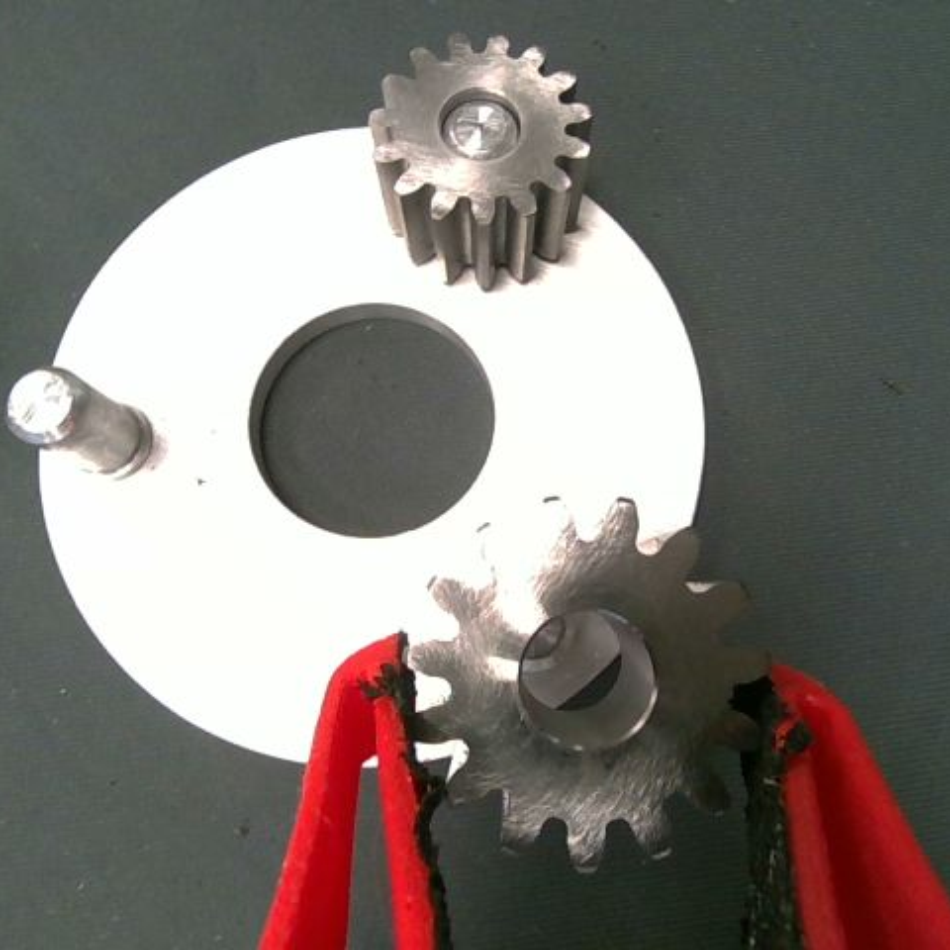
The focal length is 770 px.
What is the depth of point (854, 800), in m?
0.071
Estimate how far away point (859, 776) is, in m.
0.072
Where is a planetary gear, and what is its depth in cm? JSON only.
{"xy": [479, 137], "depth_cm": 13.8}
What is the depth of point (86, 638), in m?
0.150
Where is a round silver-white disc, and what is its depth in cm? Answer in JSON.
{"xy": [220, 598], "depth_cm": 14.5}
